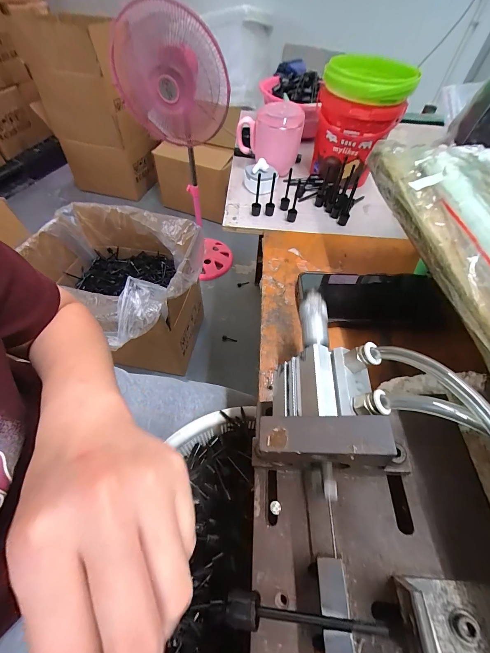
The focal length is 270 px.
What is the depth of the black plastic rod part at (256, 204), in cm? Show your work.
Opposite edges: (258, 173), (255, 216)
Actual size ≈ 6.7 cm
Apparent size = √((258 − 255)² + (216 − 173)²) = 43 px
Distance from the camera = focal length × actual size / apparent size = 270 × 6.7 / 43 = 42.1 cm
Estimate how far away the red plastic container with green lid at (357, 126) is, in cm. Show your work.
Opposite edges: (393, 59), (358, 186)
Actual size ≈ 22.2 cm
Apparent size = √((393 − 358)² + (186 − 59)²) = 132 px
Distance from the camera = focal length × actual size / apparent size = 270 × 22.2 / 132 = 45.4 cm
